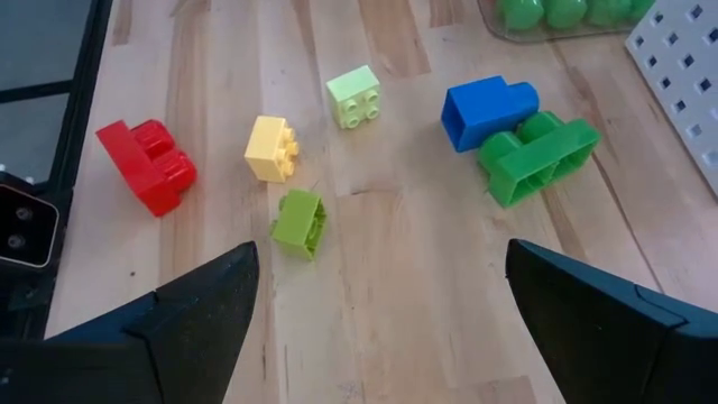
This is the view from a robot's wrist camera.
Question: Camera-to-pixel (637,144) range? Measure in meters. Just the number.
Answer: 0.247

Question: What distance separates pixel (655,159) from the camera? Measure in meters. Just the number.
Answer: 0.242

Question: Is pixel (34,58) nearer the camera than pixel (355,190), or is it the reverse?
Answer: pixel (355,190)

